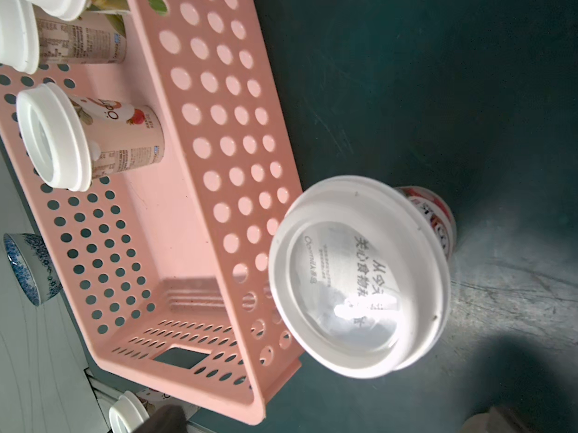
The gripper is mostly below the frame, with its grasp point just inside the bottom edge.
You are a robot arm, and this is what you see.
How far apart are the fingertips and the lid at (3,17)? 31.2 centimetres.
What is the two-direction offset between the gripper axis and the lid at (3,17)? Left 22.0 centimetres, then up 12.3 centimetres.
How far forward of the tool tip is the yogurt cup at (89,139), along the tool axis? 17.5 centimetres.
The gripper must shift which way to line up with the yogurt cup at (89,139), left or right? Left.
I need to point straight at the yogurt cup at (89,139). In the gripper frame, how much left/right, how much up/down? Left 17.9 centimetres, then up 5.2 centimetres.
